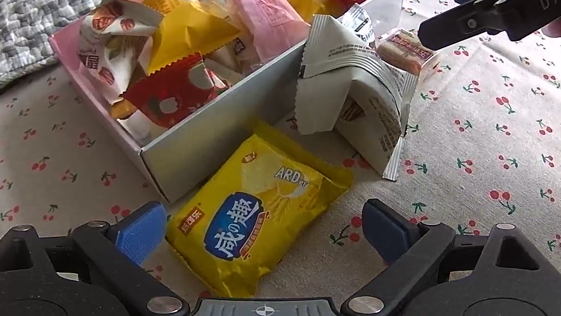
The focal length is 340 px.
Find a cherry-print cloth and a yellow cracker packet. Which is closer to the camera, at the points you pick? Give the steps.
Cherry-print cloth: pixel (519, 134), depth ≈ 18.8 cm
Yellow cracker packet: pixel (243, 220), depth ≈ 14.7 cm
Comparison: 14.7 < 18.8
Closer: yellow cracker packet
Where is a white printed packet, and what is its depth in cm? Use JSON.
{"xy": [348, 91], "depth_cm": 17.2}
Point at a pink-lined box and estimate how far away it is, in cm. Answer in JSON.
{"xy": [190, 151], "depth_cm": 17.4}
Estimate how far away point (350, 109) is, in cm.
18.6
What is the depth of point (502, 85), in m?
0.22
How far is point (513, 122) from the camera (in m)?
0.20
